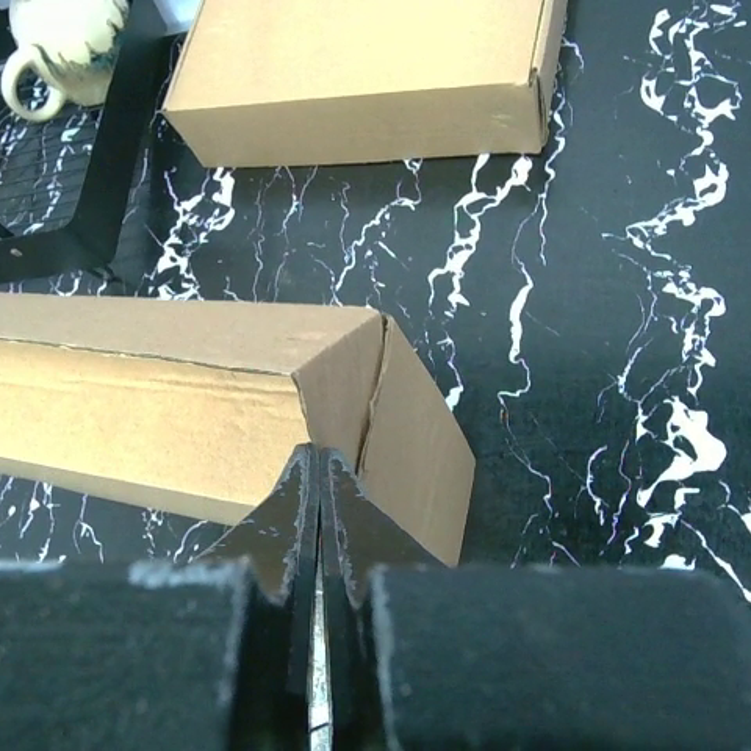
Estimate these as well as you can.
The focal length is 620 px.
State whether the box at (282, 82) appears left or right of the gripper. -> That's left.
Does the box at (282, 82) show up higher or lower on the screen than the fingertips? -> The box at (282, 82) is higher in the frame.
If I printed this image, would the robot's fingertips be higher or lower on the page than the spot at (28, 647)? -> The robot's fingertips are higher in the image.
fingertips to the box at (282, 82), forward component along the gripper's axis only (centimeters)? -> Close to 32.9 cm.
